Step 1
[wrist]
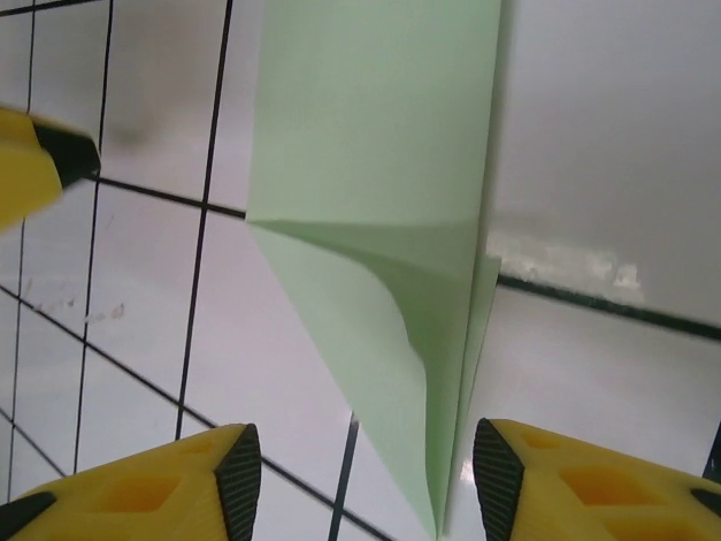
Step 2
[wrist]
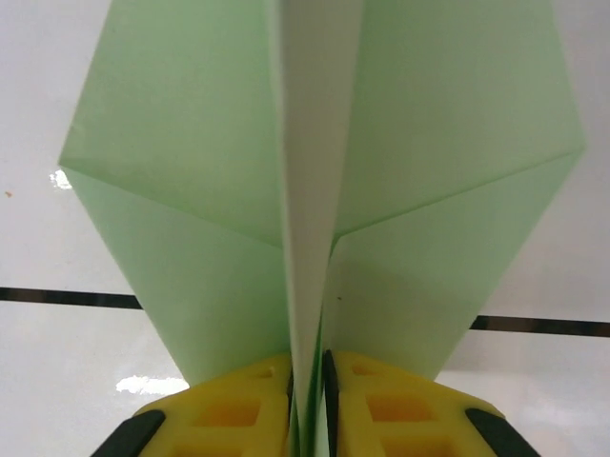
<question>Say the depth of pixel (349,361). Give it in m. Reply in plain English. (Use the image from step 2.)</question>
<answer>The camera is 0.082 m from pixel (349,361).</answer>
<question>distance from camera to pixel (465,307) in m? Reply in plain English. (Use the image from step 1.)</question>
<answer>It's about 0.141 m away.</answer>
